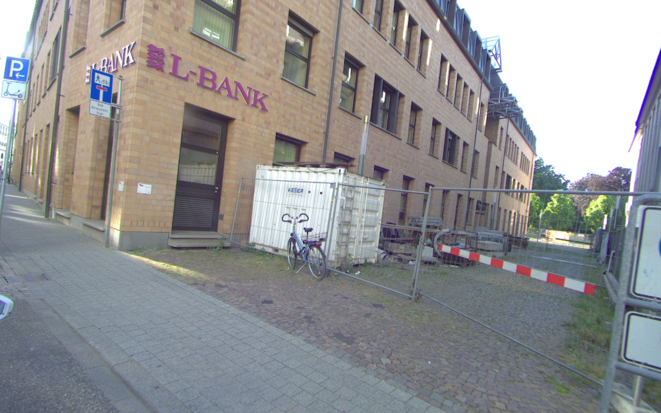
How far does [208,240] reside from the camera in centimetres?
925

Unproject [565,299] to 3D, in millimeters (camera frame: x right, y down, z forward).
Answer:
(5315, 1839, 7728)

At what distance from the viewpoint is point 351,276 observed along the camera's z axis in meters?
7.67

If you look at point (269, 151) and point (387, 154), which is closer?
point (269, 151)

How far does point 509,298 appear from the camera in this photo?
719 cm

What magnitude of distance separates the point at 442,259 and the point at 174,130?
33.5 ft

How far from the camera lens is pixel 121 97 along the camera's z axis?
25.8ft

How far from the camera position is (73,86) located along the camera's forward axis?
10.7 meters

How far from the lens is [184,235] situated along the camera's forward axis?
8750 mm

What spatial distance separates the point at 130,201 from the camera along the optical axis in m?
7.68

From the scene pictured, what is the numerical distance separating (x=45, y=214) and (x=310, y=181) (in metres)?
11.3

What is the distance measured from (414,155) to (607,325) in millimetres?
13565

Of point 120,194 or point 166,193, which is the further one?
point 166,193

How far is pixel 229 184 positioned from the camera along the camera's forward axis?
31.7 ft

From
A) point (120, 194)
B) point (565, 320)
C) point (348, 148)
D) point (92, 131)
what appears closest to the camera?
point (565, 320)

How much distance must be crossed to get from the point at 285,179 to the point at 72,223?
258 inches

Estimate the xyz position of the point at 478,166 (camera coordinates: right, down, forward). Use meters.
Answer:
(12.25, -3.99, 28.47)

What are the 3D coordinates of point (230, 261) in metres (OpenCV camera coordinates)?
(-2.36, 1.03, 7.92)

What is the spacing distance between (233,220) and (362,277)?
426 centimetres

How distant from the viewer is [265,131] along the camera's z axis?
10359 millimetres

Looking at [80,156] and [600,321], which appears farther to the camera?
[80,156]

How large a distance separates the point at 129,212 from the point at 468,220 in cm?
2646

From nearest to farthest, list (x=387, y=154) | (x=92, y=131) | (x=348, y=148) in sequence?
1. (x=92, y=131)
2. (x=348, y=148)
3. (x=387, y=154)
